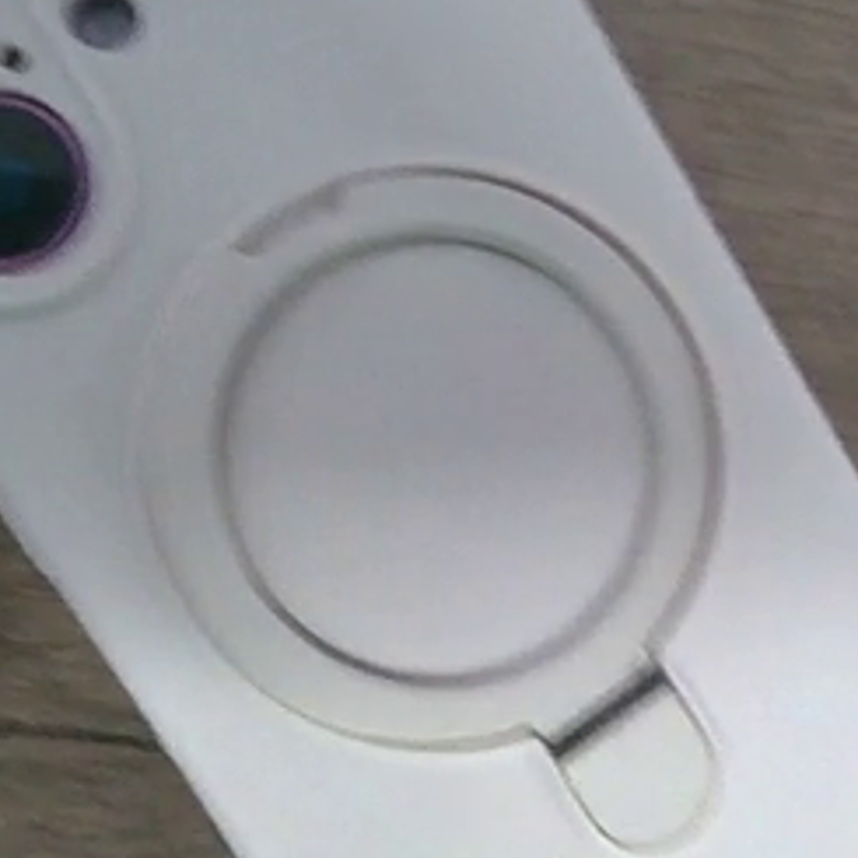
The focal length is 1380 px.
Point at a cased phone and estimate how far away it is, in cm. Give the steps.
Location: (169, 57)
Endpoints: (78, 612), (698, 203)
Span in the image = √((698 − 78)² + (612 − 203)²) = 743 px
Real span ≈ 7.4 cm
Depth = focal length × real span / span in the image = 1380 × 7.4 / 743 = 13.7 cm
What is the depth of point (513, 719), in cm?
13.8
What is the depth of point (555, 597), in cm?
13.9
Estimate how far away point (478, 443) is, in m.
0.136
